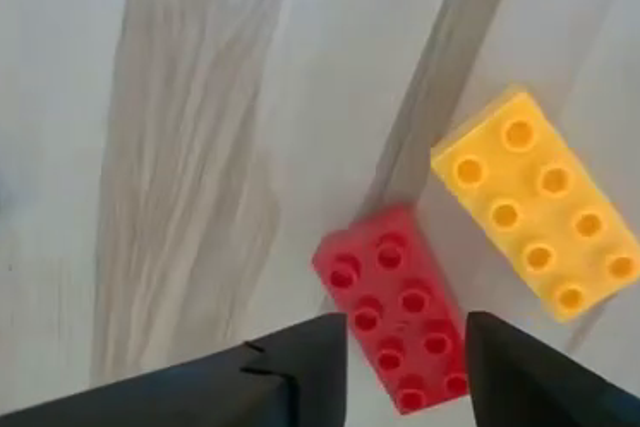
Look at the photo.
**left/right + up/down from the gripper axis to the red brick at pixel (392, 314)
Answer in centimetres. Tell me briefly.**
Move the gripper 0.2 cm right and 2.6 cm down.

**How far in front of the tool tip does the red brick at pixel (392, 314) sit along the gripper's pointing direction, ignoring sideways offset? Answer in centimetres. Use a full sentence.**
Measured along the approach axis, the fingertips are short of the red brick at pixel (392, 314) by 6.0 cm.

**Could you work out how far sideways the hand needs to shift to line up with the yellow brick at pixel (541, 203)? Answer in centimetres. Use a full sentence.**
The lateral offset of the yellow brick at pixel (541, 203) from the gripper fingertips is 4.5 cm right.

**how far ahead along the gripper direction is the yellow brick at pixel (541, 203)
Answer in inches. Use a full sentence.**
The along-axis distance from the fingertips to the yellow brick at pixel (541, 203) works out to 2.4 in.

